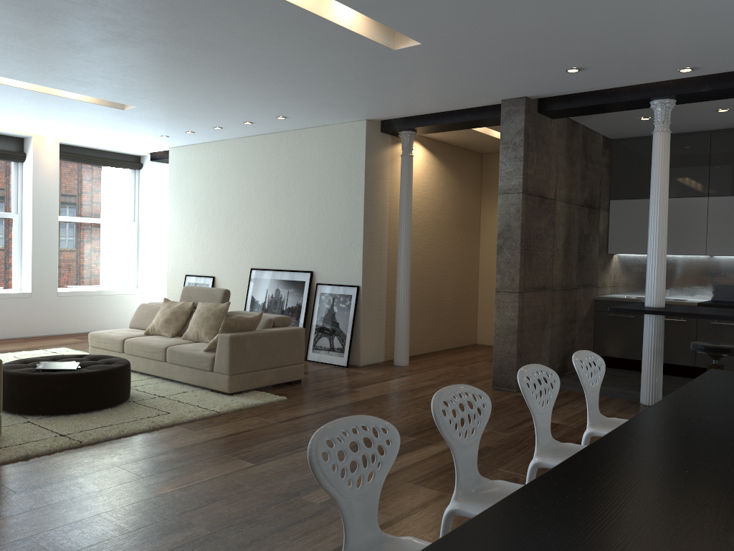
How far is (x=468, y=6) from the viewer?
13.6 ft

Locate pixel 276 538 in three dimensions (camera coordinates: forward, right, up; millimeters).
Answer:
(3023, -431, -1249)

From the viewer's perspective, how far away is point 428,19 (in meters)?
4.40

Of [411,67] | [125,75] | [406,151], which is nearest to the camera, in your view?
[411,67]

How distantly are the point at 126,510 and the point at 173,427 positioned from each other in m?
1.60

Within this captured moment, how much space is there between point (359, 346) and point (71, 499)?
4600 millimetres

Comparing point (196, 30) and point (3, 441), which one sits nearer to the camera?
point (3, 441)

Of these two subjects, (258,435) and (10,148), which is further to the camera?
(10,148)

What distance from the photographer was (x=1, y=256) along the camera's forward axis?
948cm

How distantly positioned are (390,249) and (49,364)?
13.9 feet

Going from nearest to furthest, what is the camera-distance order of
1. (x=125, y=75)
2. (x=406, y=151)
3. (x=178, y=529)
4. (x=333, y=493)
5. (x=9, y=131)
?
(x=333, y=493) → (x=178, y=529) → (x=125, y=75) → (x=406, y=151) → (x=9, y=131)

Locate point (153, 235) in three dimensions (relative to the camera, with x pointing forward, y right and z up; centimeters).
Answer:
(1109, -373, 69)

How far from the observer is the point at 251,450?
4.36 metres

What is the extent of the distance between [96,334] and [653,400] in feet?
19.8

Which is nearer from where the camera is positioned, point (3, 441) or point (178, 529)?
point (178, 529)

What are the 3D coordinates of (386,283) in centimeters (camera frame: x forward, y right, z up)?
(812, 25, -10)

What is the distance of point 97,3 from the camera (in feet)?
14.0

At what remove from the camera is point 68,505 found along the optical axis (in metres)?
3.35

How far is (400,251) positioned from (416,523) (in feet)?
16.1

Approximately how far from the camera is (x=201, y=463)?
407cm

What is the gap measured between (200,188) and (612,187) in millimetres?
5936

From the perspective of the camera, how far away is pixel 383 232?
8.02m

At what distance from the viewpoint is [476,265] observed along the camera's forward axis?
32.6 ft
